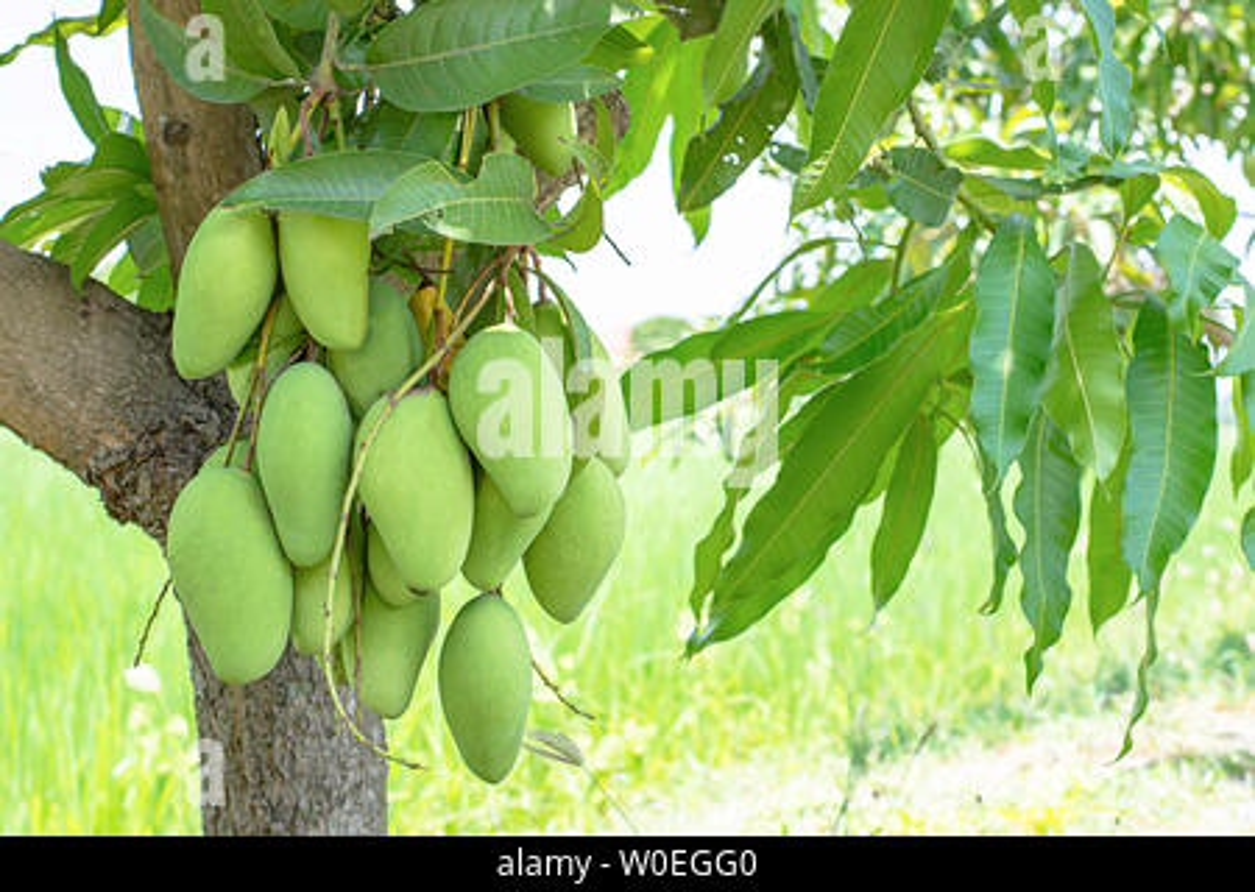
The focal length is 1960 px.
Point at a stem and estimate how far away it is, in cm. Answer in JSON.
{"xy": [355, 486], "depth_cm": 107.1}
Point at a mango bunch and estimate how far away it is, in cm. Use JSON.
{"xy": [408, 478], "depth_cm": 106.1}
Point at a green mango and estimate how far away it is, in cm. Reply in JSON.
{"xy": [230, 572], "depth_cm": 108.5}
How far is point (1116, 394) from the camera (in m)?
1.353
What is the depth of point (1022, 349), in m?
1.331
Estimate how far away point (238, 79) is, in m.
1.198
